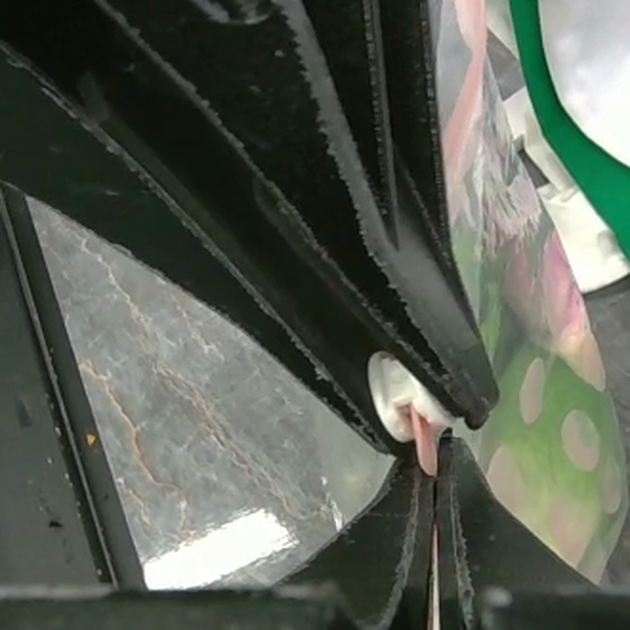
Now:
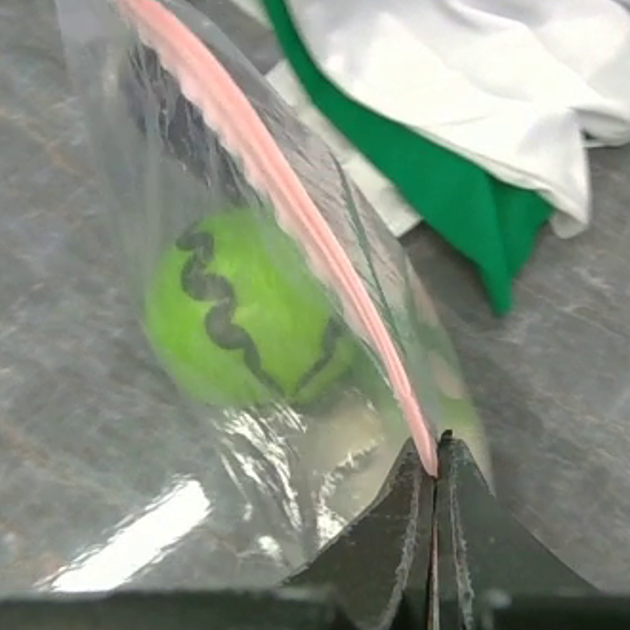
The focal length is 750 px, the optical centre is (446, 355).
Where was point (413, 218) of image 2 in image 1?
[625, 268]
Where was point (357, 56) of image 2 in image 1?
[600, 93]
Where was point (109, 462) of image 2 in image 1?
[282, 454]
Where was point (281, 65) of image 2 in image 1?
[519, 93]
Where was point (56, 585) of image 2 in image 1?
[212, 560]
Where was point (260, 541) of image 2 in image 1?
hidden
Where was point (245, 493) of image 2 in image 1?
hidden
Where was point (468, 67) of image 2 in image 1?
out of view
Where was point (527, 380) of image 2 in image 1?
out of view
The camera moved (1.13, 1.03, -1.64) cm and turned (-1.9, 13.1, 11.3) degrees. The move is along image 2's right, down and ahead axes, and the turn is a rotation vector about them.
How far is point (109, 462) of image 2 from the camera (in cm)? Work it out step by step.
In image 1: (282, 454)
Lens distortion: small
With the camera's turn undone = (282, 454) rotated by (1.9, -13.1, -11.3) degrees = (115, 486)
Parallax in y = 486 - 462 = 24 px
Pixels from centre = 486 - 355 = 131 px
Depth = (focal length * move down - pixels from centre * move ahead) / parallax = (750 * 1.03 - 131 * (-1.64)) / 24 = (772.5 - (-214.84)) / 24 = 987.34 / 24 = 41.1 cm
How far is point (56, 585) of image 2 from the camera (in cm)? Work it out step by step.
In image 1: (212, 560)
Lens distortion: small
With the camera's turn undone = (212, 560) rotated by (1.9, -13.1, -11.3) degrees = (59, 616)
Parallax in y = 616 - 585 = 31 px
Pixels from centre = 616 - 355 = 261 px
Depth = (focal length * move down - pixels from centre * move ahead) / parallax = (750 * 1.03 - 261 * (-1.64)) / 31 = (772.5 - (-428.04)) / 31 = 1200.54 / 31 = 38.7 cm
